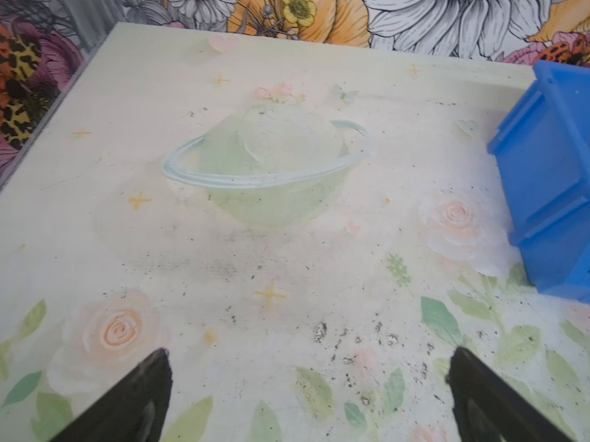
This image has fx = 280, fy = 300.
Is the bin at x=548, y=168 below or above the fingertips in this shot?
In the shot, the bin at x=548, y=168 is above the fingertips.

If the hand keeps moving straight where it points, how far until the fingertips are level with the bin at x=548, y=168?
Approx. 0.224 m.

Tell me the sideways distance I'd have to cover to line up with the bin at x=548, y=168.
For the bin at x=548, y=168: 0.255 m to the right.

